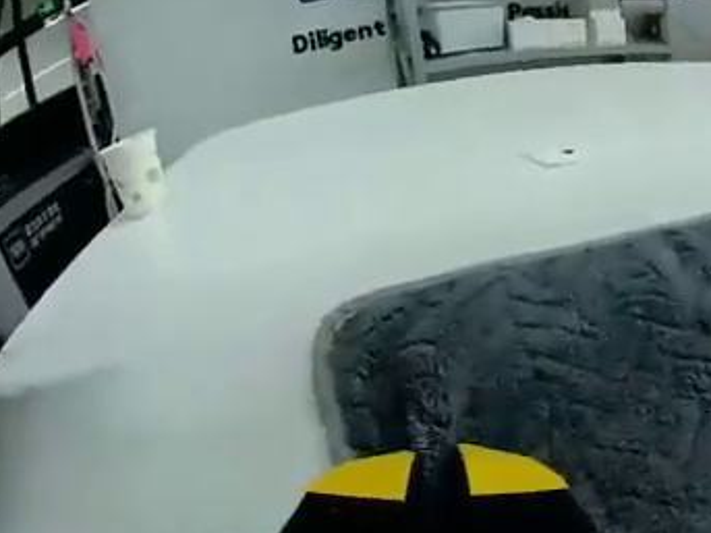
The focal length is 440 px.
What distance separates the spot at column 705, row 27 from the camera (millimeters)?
1103 mm

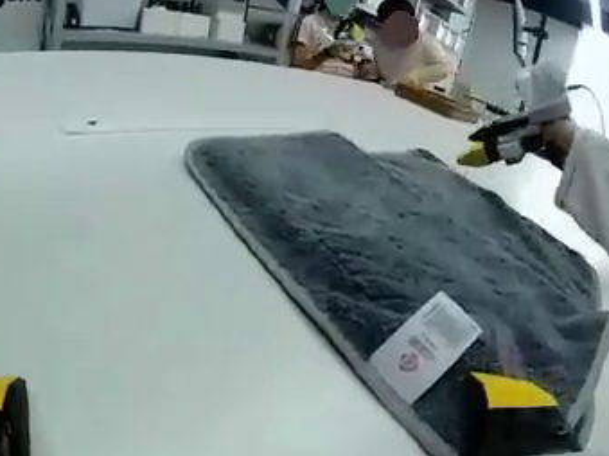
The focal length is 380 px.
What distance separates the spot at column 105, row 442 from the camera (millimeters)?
98 mm

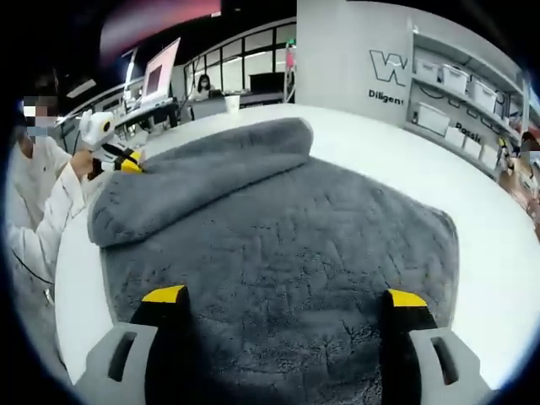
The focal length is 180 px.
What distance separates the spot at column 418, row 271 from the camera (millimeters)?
117 mm

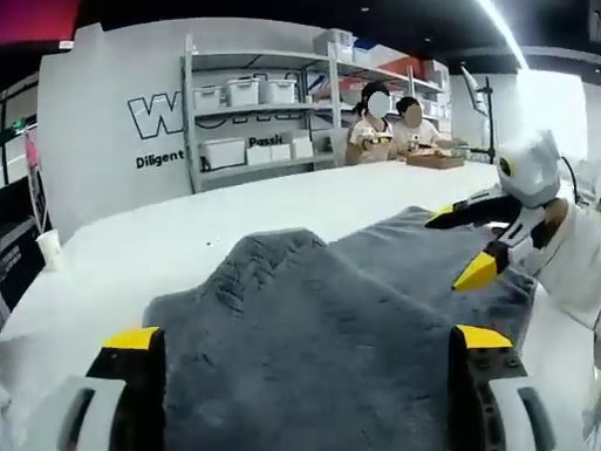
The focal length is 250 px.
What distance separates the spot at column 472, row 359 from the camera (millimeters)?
69 mm

